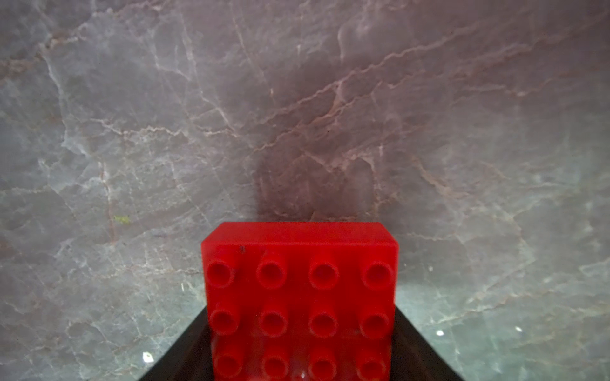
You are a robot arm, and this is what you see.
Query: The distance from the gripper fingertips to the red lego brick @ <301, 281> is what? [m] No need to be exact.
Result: 0.03
